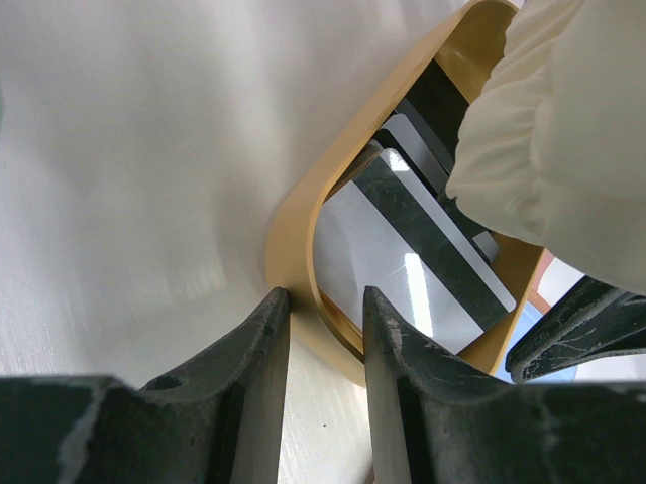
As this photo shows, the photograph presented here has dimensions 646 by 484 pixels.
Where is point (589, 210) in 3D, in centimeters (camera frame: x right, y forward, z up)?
(4.7, 7.5, 0.6)

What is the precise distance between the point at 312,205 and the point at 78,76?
91 millimetres

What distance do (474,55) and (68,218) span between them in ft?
0.642

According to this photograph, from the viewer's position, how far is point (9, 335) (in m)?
0.130

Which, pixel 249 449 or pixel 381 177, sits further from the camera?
pixel 381 177

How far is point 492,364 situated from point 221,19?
0.176m

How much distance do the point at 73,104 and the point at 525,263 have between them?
18.5 cm

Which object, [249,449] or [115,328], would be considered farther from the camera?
[115,328]

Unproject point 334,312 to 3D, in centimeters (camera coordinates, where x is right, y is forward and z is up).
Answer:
(0.4, 16.5, -2.7)

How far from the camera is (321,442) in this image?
17.7 cm

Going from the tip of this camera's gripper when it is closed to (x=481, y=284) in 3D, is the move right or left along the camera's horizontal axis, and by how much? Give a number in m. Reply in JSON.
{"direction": "right", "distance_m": 0.062}

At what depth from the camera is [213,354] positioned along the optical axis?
0.089 metres

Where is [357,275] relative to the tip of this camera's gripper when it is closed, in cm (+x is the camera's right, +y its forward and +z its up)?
(1.2, 1.3, 0.7)

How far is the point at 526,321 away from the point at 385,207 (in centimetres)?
13.0

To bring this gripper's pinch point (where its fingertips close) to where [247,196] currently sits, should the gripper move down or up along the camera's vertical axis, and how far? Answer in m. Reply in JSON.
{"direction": "up", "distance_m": 0.037}

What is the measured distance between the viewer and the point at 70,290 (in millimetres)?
139

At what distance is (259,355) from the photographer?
0.289ft

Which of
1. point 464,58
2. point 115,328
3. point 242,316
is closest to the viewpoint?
point 115,328

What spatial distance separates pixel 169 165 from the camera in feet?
0.522

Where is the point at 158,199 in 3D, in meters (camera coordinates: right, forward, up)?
(-0.058, 0.156, 0.015)

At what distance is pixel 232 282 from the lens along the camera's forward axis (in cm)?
16.6

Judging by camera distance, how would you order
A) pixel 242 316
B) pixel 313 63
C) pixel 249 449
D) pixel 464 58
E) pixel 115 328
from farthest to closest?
pixel 464 58 → pixel 313 63 → pixel 242 316 → pixel 115 328 → pixel 249 449

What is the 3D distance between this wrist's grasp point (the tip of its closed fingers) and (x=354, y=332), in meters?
0.025

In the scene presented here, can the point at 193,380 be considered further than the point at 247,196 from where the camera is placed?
No

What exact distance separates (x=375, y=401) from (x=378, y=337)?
1.5cm

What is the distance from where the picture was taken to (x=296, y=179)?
186mm

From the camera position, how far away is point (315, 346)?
16.5 centimetres
